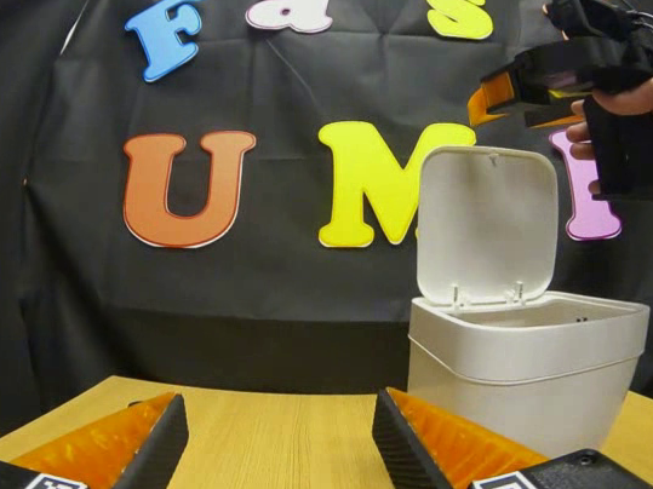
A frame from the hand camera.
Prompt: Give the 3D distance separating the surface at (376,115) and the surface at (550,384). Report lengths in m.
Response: ~0.707 meters

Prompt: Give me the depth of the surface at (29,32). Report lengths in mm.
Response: The camera is 596 millimeters from the surface at (29,32).

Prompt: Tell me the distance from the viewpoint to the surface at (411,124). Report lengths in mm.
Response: Estimated at 786 millimeters.

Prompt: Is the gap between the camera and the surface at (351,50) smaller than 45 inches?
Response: Yes.

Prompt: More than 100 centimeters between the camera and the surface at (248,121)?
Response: No.

